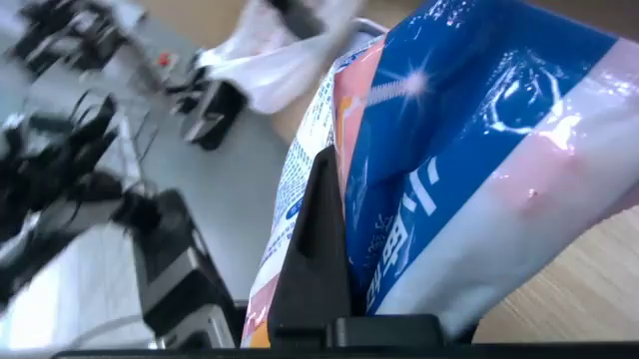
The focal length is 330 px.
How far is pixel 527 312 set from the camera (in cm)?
27.4

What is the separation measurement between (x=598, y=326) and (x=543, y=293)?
3.8 centimetres

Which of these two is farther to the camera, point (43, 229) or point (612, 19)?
point (43, 229)

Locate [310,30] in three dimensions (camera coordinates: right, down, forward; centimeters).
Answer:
(-1.5, -22.7, 49.9)

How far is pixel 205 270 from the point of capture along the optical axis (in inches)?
23.47

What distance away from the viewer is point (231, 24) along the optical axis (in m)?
0.870

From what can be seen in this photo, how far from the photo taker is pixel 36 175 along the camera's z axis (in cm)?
57.9

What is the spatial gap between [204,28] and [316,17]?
0.488 meters

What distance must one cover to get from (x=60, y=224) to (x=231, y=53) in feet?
1.534

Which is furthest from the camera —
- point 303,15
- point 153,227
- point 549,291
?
point 153,227

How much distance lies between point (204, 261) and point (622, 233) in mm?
588

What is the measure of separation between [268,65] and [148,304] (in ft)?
1.579

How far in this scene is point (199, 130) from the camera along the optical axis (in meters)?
1.961

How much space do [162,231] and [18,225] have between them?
0.251 metres

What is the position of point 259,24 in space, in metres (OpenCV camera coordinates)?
(-0.114, -0.292, 0.615)

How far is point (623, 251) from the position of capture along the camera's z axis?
0.249m

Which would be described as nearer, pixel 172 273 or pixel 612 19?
pixel 612 19

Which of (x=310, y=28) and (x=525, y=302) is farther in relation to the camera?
(x=310, y=28)

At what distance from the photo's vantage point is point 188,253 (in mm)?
616

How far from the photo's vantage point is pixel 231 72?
0.534m

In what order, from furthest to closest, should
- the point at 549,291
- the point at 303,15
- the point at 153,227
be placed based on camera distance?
1. the point at 153,227
2. the point at 303,15
3. the point at 549,291

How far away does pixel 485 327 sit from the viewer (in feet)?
0.961

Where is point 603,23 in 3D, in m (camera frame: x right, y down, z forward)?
(0.274, -0.150, 0.313)
